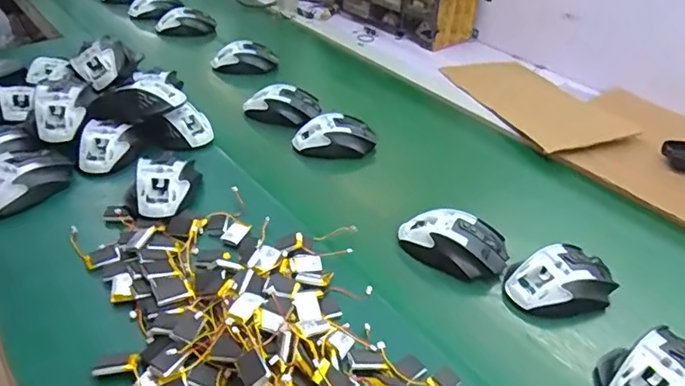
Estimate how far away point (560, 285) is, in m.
0.521
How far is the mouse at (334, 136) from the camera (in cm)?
75.0
